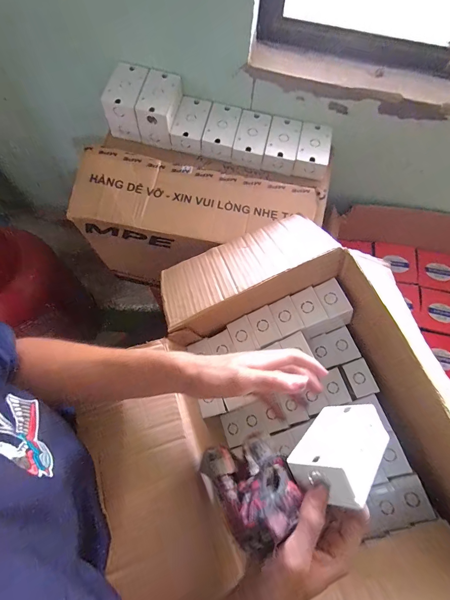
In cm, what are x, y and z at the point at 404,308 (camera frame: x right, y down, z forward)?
(28.8, 1.4, 49.5)

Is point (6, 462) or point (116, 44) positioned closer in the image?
point (6, 462)

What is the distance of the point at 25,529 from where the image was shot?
0.730 ft

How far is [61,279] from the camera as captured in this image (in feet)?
3.51

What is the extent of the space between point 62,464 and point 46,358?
12.5cm

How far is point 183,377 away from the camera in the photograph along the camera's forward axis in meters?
0.34

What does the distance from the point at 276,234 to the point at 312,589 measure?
44.7 centimetres

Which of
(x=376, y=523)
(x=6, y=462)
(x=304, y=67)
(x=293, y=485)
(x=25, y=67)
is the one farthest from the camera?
(x=304, y=67)

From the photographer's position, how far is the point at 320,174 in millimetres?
620

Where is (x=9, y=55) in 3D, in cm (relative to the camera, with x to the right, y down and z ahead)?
(-24.7, -28.1, 35.4)

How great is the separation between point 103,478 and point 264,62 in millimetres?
717

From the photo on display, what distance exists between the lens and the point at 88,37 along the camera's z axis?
0.37 m

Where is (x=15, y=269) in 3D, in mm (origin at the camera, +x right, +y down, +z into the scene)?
(-677, -97, 1000)

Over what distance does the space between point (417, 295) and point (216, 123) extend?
0.70 meters

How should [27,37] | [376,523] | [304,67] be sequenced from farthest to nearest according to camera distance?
[304,67] → [376,523] → [27,37]

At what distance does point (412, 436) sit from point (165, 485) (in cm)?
38.0

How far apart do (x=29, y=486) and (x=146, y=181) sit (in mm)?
513

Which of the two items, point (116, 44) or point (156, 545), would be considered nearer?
point (156, 545)

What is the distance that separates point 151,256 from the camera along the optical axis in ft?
2.73

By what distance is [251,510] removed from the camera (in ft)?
0.94

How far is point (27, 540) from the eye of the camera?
0.727 ft

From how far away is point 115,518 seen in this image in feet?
1.21

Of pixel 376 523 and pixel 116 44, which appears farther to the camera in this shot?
pixel 376 523
